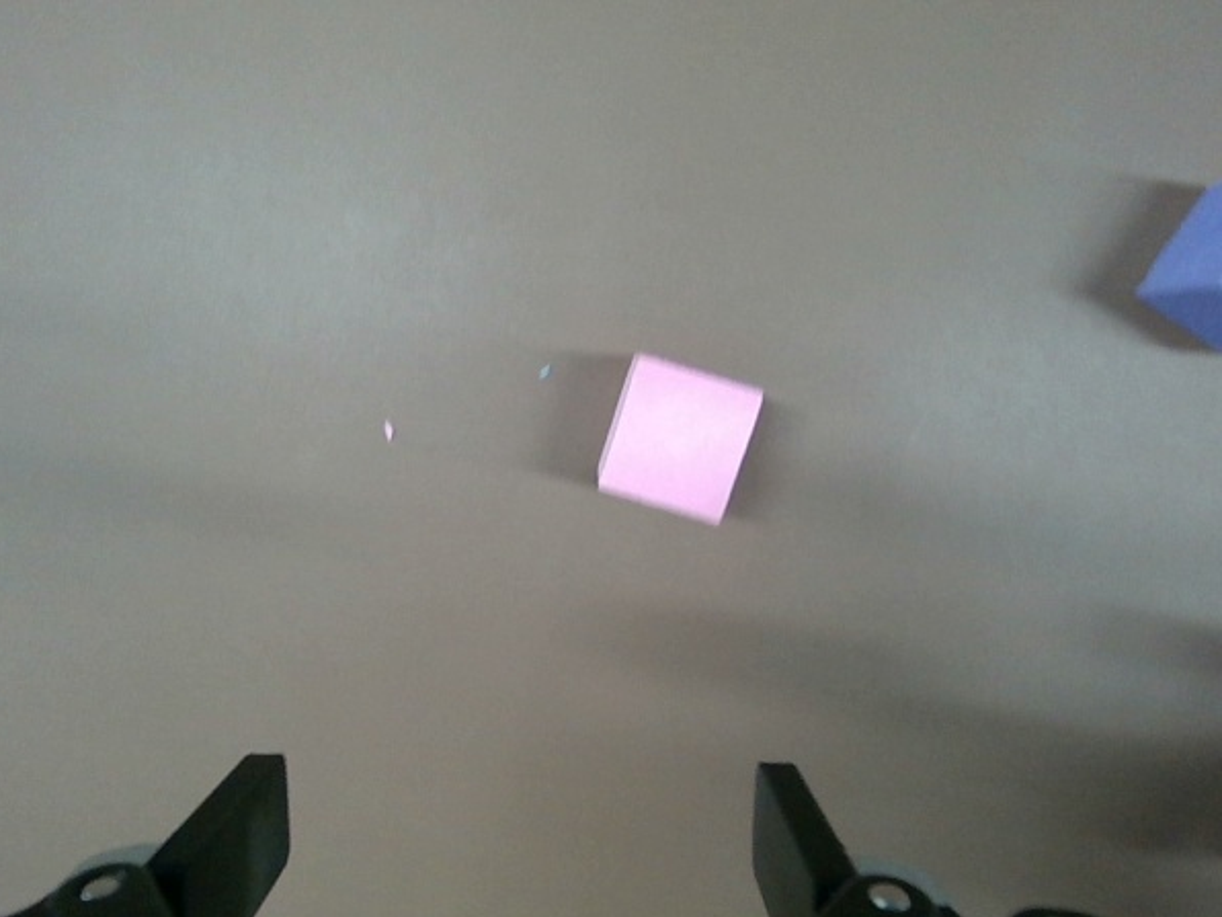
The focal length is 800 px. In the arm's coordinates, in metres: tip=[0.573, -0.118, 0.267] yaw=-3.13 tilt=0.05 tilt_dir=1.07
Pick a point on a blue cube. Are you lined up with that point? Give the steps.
Blue cube: pixel (1184, 286)
Going straight down, the gripper lands at: (567, 547)
Error right in the picture ≈ 0.295 m
Error up in the picture ≈ 0.128 m
Picture right, in the arm's axes = (cos(yaw), sin(yaw)) = (cos(-3.13), sin(-3.13)) = (-1.000, -0.012)
Picture up, in the arm's axes = (-sin(yaw), cos(yaw)) = (0.012, -1.000)
Move = error right × picture right + error up × picture up = 0.295 × (-1.000, -0.012) + 0.128 × (0.012, -1.000) = (-0.293, -0.132) m
New position = tip + move = (0.573, -0.118) + (-0.293, -0.132) = (0.280, -0.250) m
Length of the move = √((-0.293)² + (-0.132)²) = 0.321 m
Lined up (within 0.02 m)? 0.321 ≥ 0.02, so no
